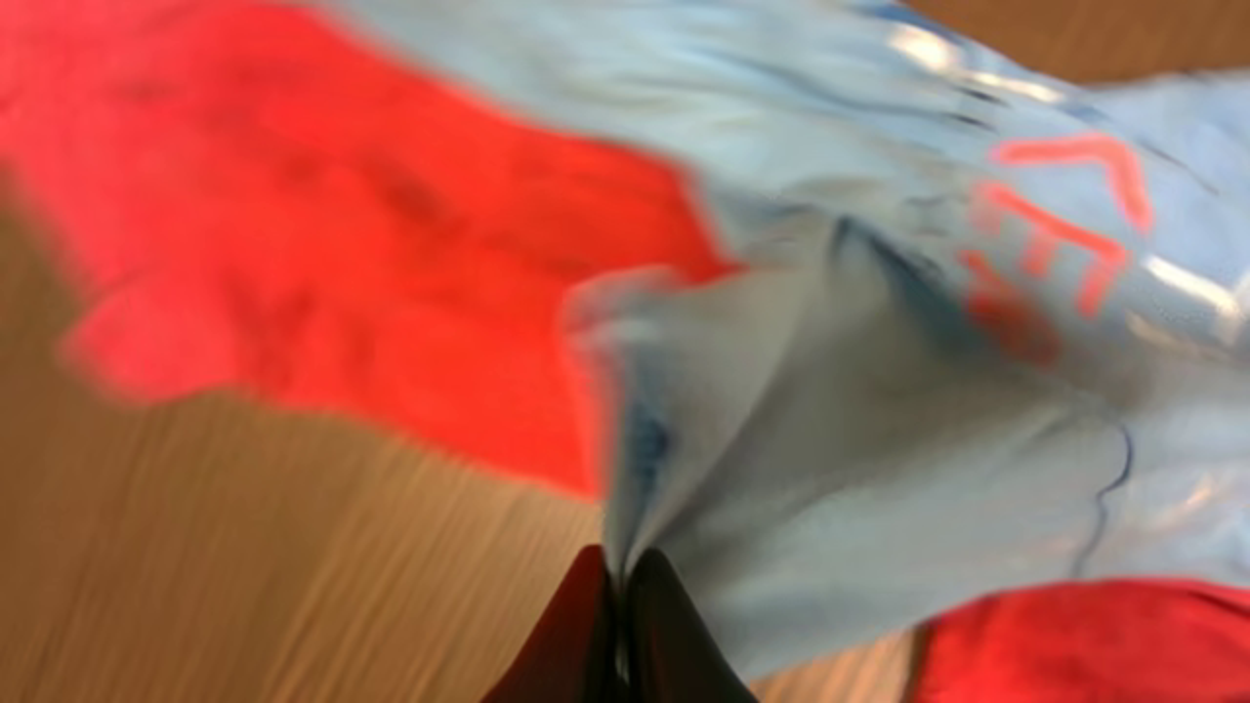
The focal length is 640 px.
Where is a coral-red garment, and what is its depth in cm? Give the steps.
Position in the image: (333, 235)
Edges: (301, 407), (376, 57)
Size in the image = √((376 − 301)² + (407 − 57)²) = 358 px
Real size ≈ 16.8 cm
Distance = focal length × real size ÷ size in the image = 640 × 16.8 ÷ 358 = 30.0 cm
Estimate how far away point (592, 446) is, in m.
0.282
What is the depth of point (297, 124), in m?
0.293
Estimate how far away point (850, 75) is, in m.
0.257
